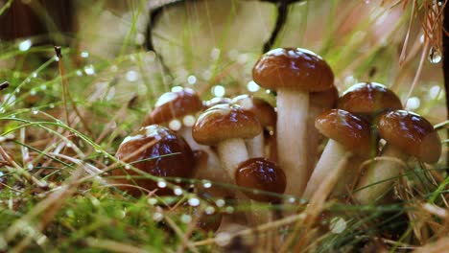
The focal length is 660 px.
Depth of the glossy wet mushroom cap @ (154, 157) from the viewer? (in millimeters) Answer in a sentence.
Relative to the camera, the glossy wet mushroom cap @ (154, 157) sits at a depth of 294 mm.
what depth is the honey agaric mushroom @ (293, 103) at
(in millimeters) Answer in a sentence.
Seen from the camera, the honey agaric mushroom @ (293, 103) lies at a depth of 326 mm.
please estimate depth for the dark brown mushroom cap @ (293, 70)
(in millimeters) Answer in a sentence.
Relative to the camera, the dark brown mushroom cap @ (293, 70) sits at a depth of 309 mm.
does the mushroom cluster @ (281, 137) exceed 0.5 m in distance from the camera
No.
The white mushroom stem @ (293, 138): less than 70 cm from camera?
Yes.
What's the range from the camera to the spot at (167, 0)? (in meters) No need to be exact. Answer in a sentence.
The spot at (167, 0) sits 0.41 m from the camera.
